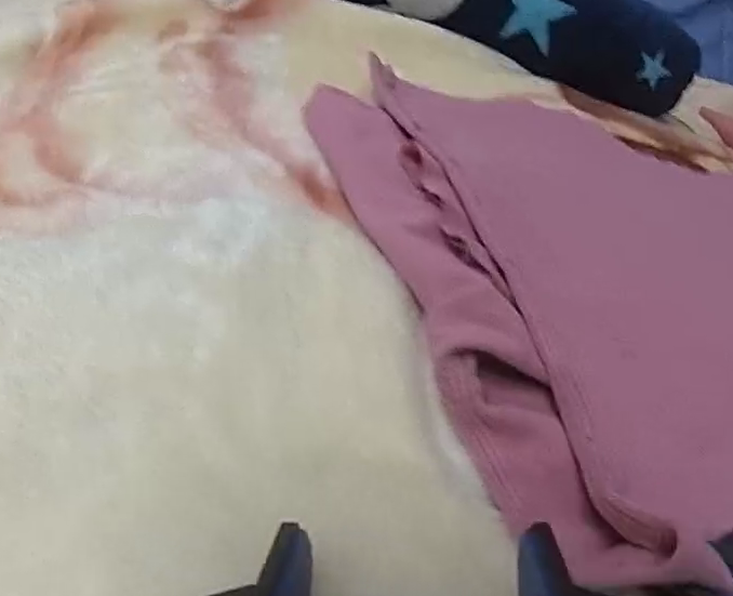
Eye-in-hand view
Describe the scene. A folded pink garment lies on a soft cream blanket with reddish patterning near the top left. A dark navy item with light blue stars sits at the top right. Two dark gripper tips show at the bottom edge.
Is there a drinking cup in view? No, there's no cup.
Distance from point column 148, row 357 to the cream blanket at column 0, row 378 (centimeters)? 3.8 centimeters.
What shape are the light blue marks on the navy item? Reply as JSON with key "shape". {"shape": "star"}
